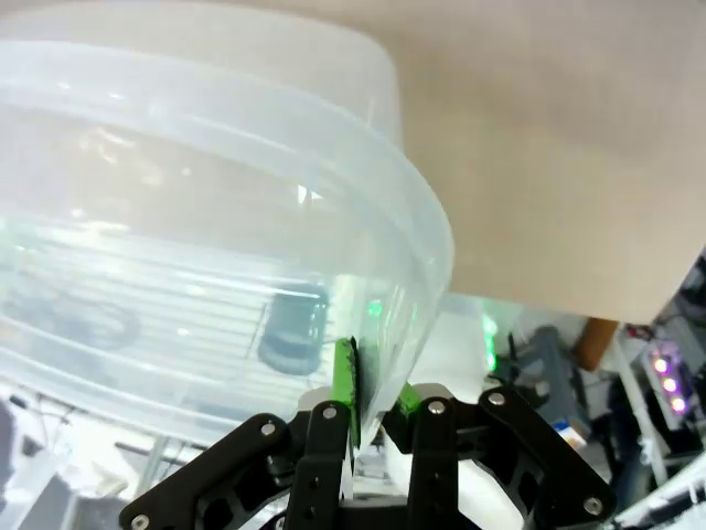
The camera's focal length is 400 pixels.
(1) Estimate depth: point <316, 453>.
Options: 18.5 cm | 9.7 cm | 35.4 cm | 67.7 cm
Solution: 9.7 cm
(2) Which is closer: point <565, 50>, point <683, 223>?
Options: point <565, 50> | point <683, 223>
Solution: point <565, 50>
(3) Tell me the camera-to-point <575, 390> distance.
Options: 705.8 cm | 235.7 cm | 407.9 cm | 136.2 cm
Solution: 136.2 cm
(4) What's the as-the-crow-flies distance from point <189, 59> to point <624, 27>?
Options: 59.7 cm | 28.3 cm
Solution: 28.3 cm
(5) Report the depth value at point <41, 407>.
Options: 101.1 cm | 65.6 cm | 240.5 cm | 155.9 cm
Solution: 65.6 cm
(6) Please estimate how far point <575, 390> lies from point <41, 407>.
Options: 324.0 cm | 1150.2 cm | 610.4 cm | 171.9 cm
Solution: 171.9 cm
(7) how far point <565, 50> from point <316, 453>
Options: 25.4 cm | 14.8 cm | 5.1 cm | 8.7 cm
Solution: 25.4 cm
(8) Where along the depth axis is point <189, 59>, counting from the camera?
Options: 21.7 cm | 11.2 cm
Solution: 21.7 cm
